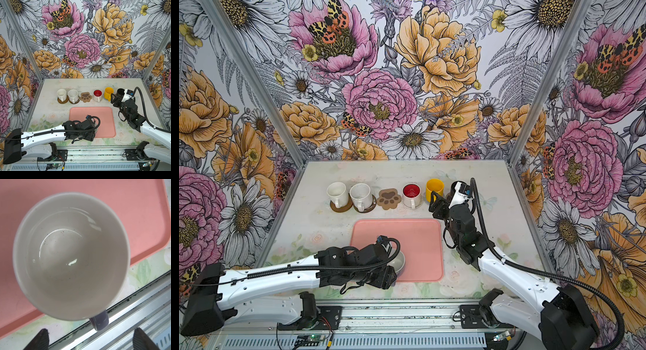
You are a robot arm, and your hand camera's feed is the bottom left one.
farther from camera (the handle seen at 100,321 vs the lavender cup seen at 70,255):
lavender cup
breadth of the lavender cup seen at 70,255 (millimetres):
85
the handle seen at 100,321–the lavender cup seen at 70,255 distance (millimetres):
87
